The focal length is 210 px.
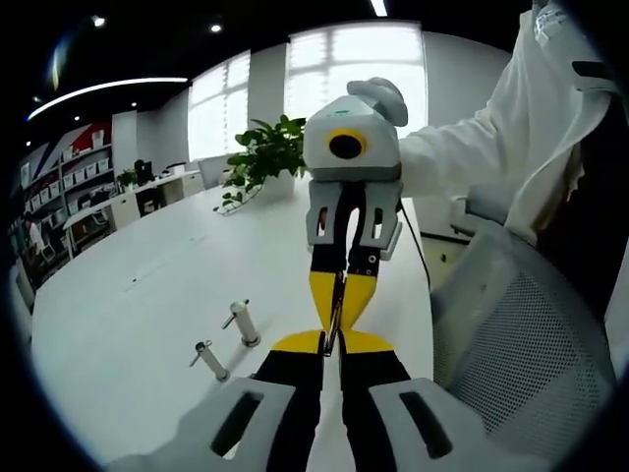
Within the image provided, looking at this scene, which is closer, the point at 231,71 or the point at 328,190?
the point at 328,190

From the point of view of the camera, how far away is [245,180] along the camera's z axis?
2.467 feet

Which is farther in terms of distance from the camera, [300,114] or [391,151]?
[300,114]

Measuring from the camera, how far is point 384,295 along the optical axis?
33.1 centimetres

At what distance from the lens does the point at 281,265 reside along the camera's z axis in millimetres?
409

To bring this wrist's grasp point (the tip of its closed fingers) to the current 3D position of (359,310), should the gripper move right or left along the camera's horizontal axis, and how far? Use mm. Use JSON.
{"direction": "right", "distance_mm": 18}

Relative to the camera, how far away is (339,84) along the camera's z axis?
6.744 ft

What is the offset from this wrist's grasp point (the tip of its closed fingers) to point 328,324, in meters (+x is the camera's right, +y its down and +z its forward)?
(-0.003, 0.002, 0.023)

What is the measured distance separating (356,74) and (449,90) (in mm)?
1138

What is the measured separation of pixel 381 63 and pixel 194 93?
11.977 feet

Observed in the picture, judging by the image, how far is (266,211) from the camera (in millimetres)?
710

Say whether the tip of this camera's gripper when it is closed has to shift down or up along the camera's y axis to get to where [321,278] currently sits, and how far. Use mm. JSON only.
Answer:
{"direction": "up", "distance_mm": 29}

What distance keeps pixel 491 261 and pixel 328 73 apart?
2803 mm

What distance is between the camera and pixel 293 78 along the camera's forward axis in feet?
7.14

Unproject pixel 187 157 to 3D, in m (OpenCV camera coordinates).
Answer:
(-2.960, -1.690, 3.394)

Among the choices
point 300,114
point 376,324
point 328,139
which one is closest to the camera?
point 328,139

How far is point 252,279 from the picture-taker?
0.37 m

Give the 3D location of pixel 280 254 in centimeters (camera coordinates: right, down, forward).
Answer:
(-10.5, 3.5, 45.1)

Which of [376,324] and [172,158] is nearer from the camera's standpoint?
[376,324]

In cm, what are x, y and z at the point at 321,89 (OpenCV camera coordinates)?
(-7.7, -188.1, 215.1)

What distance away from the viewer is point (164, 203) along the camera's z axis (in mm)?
2824

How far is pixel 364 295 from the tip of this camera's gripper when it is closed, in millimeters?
37

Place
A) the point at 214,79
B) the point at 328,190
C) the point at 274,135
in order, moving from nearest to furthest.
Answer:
1. the point at 328,190
2. the point at 274,135
3. the point at 214,79

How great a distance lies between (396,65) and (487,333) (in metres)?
2.74

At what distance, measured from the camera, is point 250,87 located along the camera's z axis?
2.34 metres

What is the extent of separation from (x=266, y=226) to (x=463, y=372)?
1.898ft

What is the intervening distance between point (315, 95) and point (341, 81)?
38.6cm
